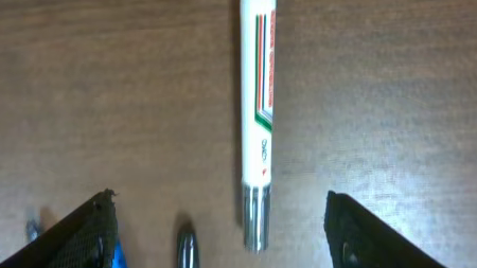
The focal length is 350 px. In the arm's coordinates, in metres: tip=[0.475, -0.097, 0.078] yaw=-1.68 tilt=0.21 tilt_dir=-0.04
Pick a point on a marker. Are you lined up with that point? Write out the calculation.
Marker: at (257, 106)
Where the gripper would land: (227, 114)
Gap right in the image ≈ 0.014 m
Gap up in the image ≈ 0.009 m
Image right, in the arm's axes = (cos(yaw), sin(yaw)) = (cos(-1.68), sin(-1.68)) = (-0.109, -0.994)
Image up, in the arm's axes = (-sin(yaw), cos(yaw)) = (0.994, -0.109)
Move = gap right × image right + gap up × image up = 0.014 × (-0.109, -0.994) + 0.009 × (0.994, -0.109) = (0.007, -0.015) m
New position = tip + move = (0.475, -0.097) + (0.007, -0.015) = (0.482, -0.112) m
Distance to move = √(0.007² + (-0.015)²) = 0.017 m
Lined up (within 0.02 m)? 0.017 < 0.02, so yes
